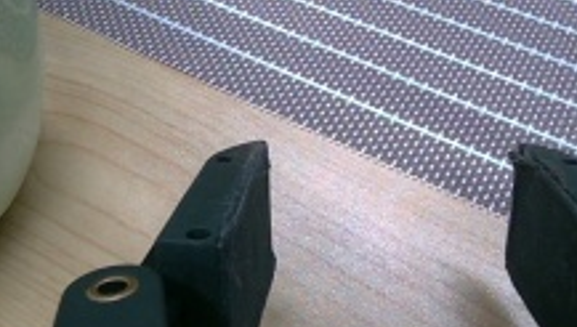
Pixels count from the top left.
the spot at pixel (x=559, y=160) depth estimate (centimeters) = 8.9
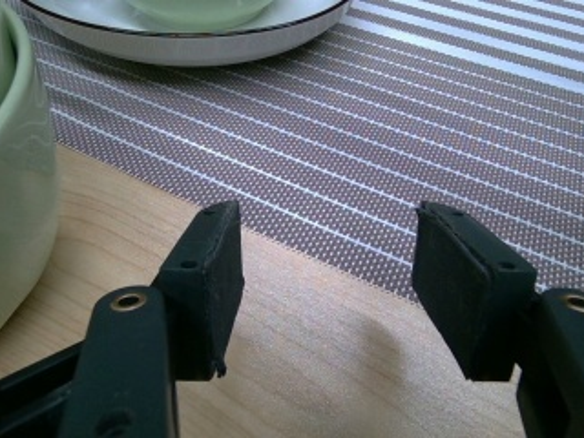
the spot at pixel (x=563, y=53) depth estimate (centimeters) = 21.9
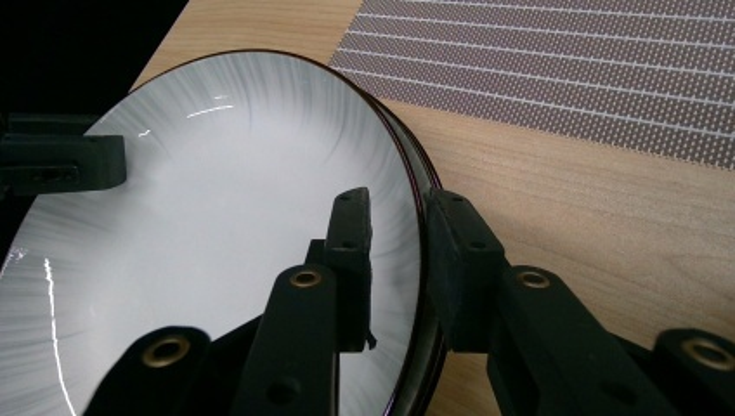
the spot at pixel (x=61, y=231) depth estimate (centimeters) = 17.0
